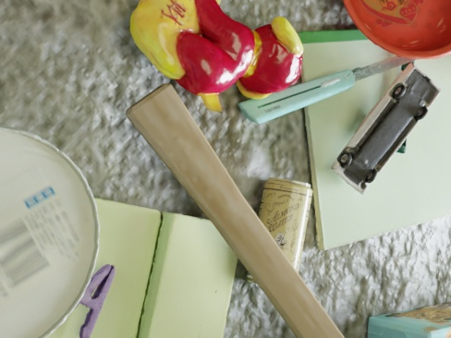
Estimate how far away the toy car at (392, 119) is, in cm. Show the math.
Opposite edges: (427, 76), (346, 181)
Actual span ~ 11.1 cm
Span in the image = sqrt((427 - 346)**2 + (181 - 76)**2) = 133 px
Focal length ~ 850 px
Distance from the camera = focal length * actual span / span in the image = 850 * 11.1 / 133 = 70.9 cm
